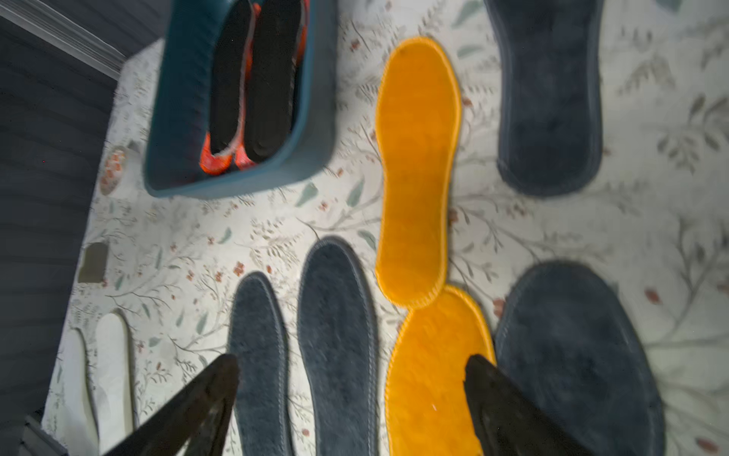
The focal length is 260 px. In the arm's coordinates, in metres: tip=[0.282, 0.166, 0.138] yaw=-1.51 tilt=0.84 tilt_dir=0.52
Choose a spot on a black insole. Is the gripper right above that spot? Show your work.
Black insole: at (269, 102)
Where the gripper would land: (423, 332)
Error right in the image ≈ -0.157 m
Error up in the image ≈ 0.230 m
Image right, in the arm's axes = (cos(yaw), sin(yaw)) = (cos(-1.51), sin(-1.51)) = (0.061, -0.998)
Image up, in the arm's axes = (-sin(yaw), cos(yaw)) = (0.998, 0.061)
Move = error right × image right + error up × image up = -0.157 × (0.061, -0.998) + 0.230 × (0.998, 0.061) = (0.220, 0.171) m
Target = tip + move = (0.282, 0.166) + (0.220, 0.171) = (0.502, 0.337) m
Length of the move = √(0.220² + 0.171²) = 0.279 m
Lined up (within 0.02 m)? 0.279 ≥ 0.02, so no
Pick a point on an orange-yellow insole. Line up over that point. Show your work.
Orange-yellow insole: at (418, 102)
Where the gripper would land: (423, 332)
Error right in the image ≈ 0.010 m
Error up in the image ≈ 0.190 m
Image right, in the arm's axes = (cos(yaw), sin(yaw)) = (cos(-1.51), sin(-1.51)) = (0.061, -0.998)
Image up, in the arm's axes = (-sin(yaw), cos(yaw)) = (0.998, 0.061)
Move = error right × image right + error up × image up = 0.010 × (0.061, -0.998) + 0.190 × (0.998, 0.061) = (0.190, 0.002) m
Target = tip + move = (0.282, 0.166) + (0.190, 0.002) = (0.472, 0.168) m
Length of the move = √(0.190² + 0.002²) = 0.190 m
Lined up before moving (within 0.02 m)? 0.190 ≥ 0.02, so no
